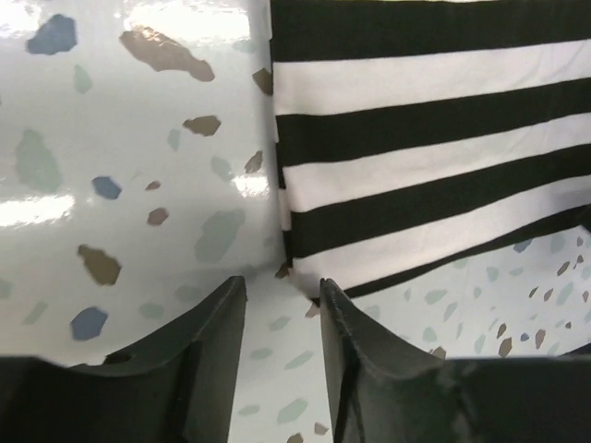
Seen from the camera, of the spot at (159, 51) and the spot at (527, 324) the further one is the spot at (527, 324).
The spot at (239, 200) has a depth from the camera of 15.2 cm.
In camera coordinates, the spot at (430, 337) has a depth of 23.3 cm.
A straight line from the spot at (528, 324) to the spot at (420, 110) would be 21.5 cm long.
